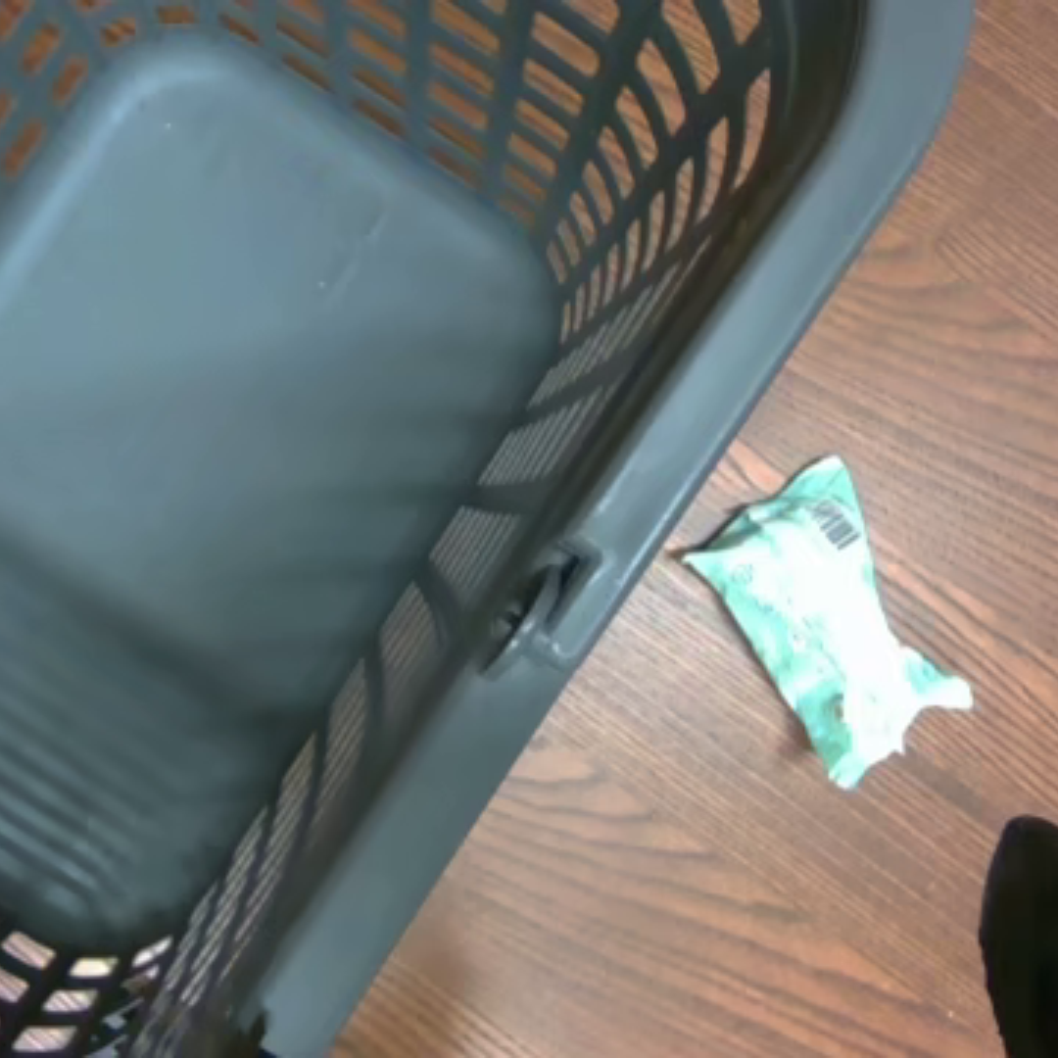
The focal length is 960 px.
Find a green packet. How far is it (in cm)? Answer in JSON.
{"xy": [789, 568], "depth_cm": 43.8}
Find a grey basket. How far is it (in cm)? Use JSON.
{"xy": [304, 295], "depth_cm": 41.8}
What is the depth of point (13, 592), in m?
0.416
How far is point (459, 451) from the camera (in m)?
0.416
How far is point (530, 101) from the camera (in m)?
0.300
